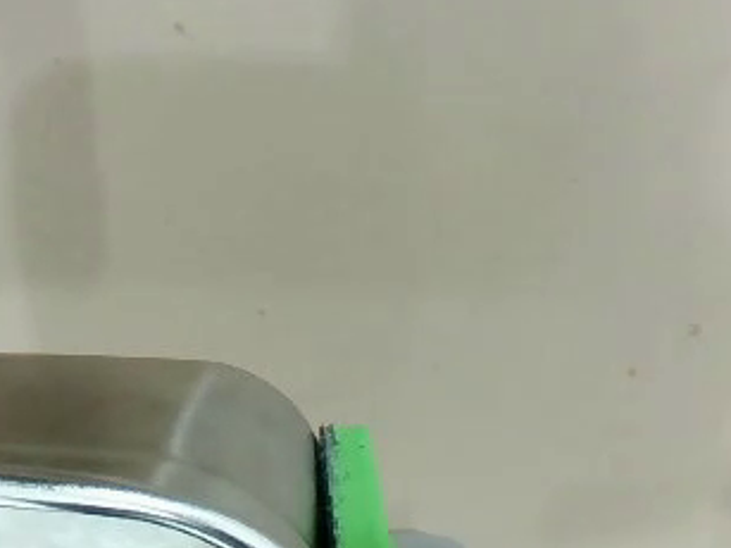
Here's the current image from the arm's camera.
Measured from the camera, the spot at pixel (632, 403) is 28.6 centimetres away.
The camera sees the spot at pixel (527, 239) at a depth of 26.9 centimetres.
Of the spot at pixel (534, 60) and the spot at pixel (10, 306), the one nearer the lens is the spot at pixel (534, 60).
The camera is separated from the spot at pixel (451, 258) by 27.4 centimetres.
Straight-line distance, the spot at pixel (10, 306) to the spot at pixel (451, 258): 15.7 centimetres.
